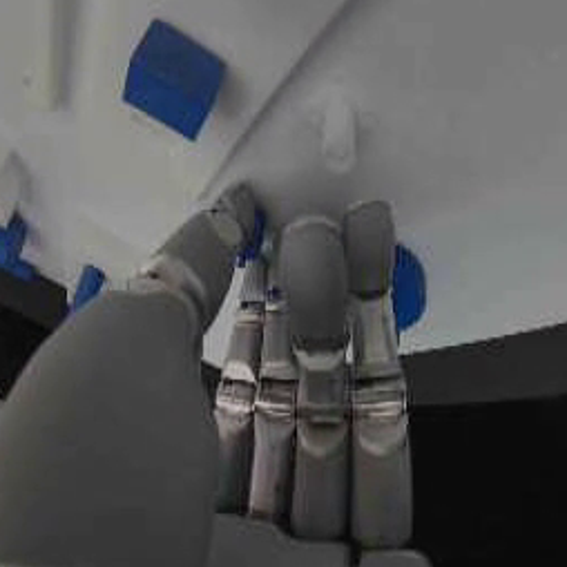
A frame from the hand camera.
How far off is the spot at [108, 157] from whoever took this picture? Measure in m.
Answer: 0.113 meters
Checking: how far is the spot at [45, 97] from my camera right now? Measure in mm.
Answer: 82 millimeters
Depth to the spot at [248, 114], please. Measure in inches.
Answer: 3.6 inches
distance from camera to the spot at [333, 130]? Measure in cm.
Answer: 8.8 centimeters
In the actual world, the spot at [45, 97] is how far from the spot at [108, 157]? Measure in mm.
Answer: 35 millimeters
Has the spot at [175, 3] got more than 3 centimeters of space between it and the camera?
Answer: yes
